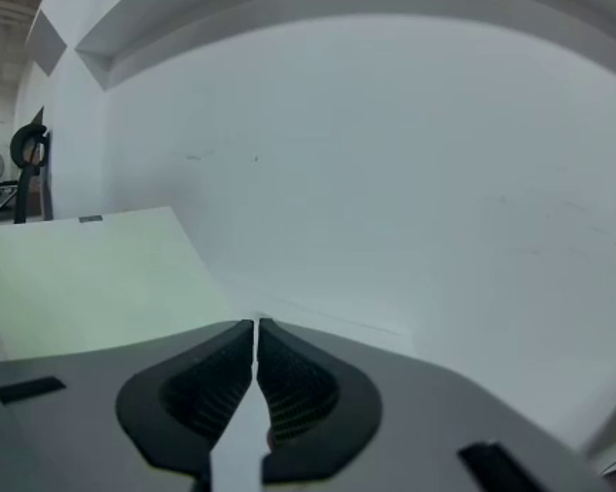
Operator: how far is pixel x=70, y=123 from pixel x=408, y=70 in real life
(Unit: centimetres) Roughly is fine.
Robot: 106 cm
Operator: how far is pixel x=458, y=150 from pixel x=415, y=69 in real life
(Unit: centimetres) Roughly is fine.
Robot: 15 cm
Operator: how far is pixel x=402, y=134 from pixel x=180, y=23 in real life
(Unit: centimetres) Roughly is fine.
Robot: 66 cm
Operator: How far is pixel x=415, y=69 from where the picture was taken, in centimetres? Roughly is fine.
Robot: 28 cm
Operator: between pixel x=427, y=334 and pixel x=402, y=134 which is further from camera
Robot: Pixel x=427, y=334
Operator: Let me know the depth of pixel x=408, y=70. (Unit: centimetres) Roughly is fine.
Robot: 28 cm
